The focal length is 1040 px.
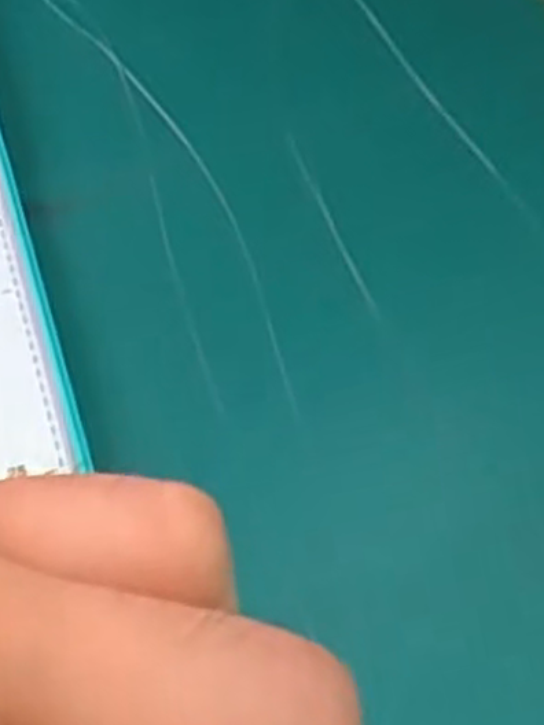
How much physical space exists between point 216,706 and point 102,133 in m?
0.203

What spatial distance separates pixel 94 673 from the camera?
0.092 m

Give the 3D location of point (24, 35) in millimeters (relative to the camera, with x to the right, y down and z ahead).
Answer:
(-72, -94, 301)

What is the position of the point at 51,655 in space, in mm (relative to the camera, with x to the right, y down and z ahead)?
(-20, 27, 92)

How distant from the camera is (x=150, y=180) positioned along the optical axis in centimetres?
26.4

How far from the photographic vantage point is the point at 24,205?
26.3 cm

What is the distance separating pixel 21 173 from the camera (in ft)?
0.880

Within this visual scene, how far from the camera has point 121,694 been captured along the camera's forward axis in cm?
9.2

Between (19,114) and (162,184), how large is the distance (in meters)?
0.052

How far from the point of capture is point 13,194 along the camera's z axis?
26.4 centimetres

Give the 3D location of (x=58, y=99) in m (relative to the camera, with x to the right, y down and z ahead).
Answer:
(-0.059, -0.072, 0.286)

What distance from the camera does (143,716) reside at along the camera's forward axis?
0.299 ft

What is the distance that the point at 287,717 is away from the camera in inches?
3.73

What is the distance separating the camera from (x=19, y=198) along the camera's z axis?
264 mm
